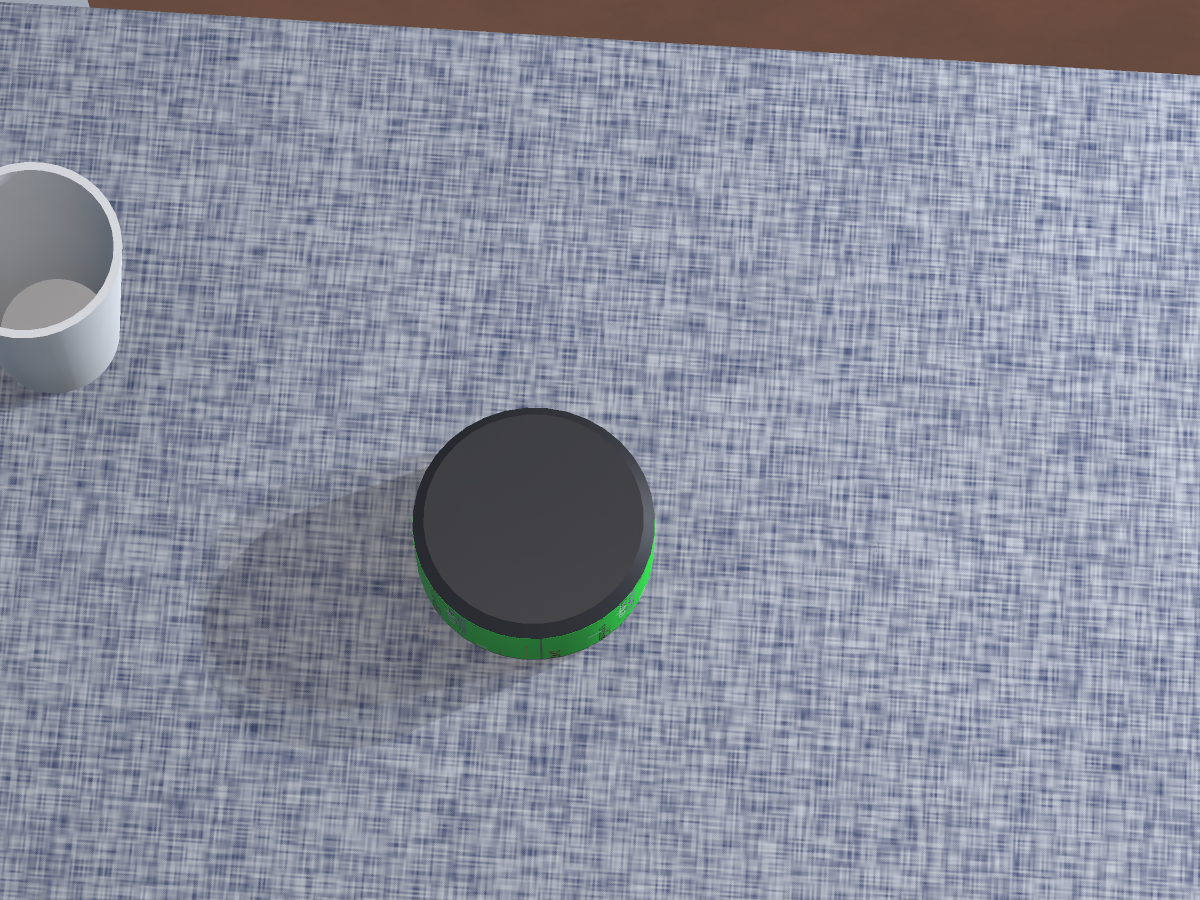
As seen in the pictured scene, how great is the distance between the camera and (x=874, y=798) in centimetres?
145.0

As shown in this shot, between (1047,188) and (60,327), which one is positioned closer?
(60,327)

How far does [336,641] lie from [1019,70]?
333 millimetres

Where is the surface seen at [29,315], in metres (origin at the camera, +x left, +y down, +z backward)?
(0.207, -0.049, -1.504)

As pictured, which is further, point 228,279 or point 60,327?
point 228,279

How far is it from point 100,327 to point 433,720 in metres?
0.18

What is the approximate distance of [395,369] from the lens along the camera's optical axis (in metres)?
1.50

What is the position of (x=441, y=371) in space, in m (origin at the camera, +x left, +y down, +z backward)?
(0.057, -0.028, -1.501)

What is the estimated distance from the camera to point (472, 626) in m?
1.44

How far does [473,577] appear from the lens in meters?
1.44

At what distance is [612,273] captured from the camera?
59.59 inches

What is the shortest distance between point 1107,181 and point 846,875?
0.919 ft

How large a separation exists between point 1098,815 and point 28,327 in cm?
42.2

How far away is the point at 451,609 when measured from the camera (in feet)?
4.73

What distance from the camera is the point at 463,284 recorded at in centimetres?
151.2

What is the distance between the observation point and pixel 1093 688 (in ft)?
4.80
